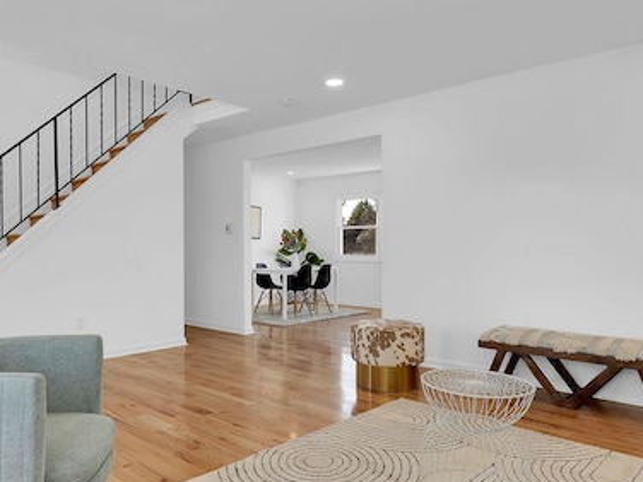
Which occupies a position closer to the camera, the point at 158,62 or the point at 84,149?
the point at 158,62

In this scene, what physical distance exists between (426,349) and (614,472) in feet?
7.31

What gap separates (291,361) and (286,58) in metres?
2.85

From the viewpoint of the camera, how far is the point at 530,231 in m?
4.44

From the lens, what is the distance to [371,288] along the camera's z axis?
33.0ft

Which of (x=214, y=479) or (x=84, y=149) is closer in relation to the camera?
(x=214, y=479)

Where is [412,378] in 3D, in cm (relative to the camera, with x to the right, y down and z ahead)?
(70, 108, 423)

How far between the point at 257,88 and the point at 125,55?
1282 millimetres

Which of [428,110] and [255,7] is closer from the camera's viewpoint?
[255,7]

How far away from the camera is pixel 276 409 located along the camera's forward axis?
3.64 meters

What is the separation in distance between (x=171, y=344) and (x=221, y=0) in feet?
12.9

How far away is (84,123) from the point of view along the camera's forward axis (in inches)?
235

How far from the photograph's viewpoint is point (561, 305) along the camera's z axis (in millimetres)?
4264

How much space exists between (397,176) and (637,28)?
214 centimetres

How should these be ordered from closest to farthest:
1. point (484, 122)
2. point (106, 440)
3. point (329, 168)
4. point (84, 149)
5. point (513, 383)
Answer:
point (106, 440) < point (513, 383) < point (484, 122) < point (84, 149) < point (329, 168)

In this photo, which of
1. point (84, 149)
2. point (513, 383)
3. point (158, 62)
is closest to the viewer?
point (513, 383)

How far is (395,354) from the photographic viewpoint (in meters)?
4.09

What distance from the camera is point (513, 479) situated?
2677 millimetres

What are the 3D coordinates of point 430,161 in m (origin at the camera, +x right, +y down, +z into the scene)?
(0.98, -0.74, 4.99)

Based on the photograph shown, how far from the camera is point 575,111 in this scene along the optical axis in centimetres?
423

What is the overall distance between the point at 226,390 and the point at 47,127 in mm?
3780

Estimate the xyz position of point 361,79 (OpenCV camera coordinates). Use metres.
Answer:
(0.32, -1.37, 4.50)

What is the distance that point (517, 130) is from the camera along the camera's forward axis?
4502 mm
